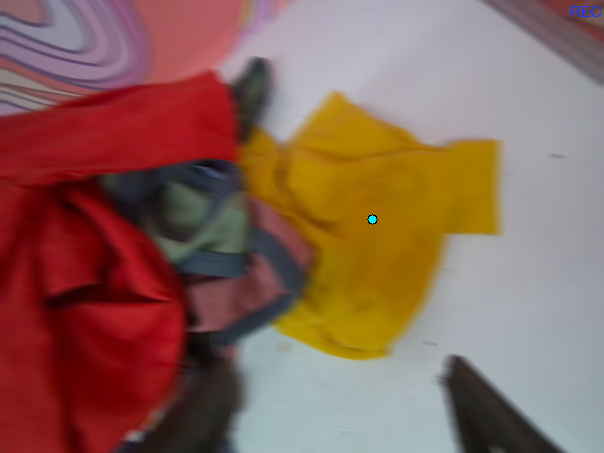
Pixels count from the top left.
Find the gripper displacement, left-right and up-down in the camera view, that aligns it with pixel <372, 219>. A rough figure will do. 3 cm right, 1 cm up.
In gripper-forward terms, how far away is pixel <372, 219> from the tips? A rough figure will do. Around 10 cm.
